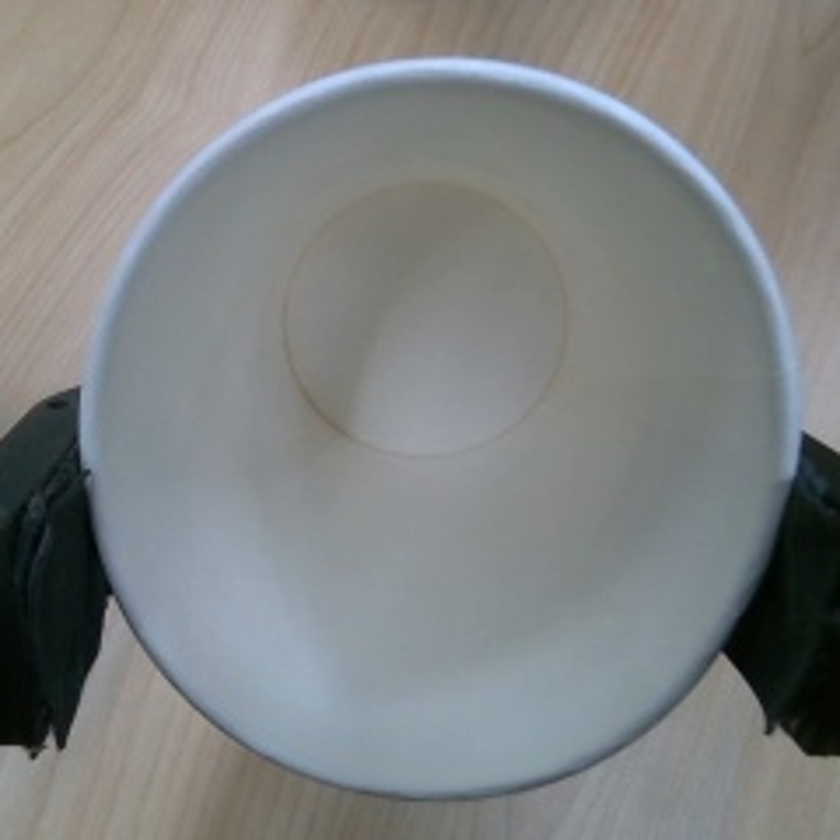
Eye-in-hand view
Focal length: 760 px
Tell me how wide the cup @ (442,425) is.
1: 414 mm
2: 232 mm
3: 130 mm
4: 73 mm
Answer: 4
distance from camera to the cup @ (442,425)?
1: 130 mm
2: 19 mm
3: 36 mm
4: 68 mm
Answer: 1
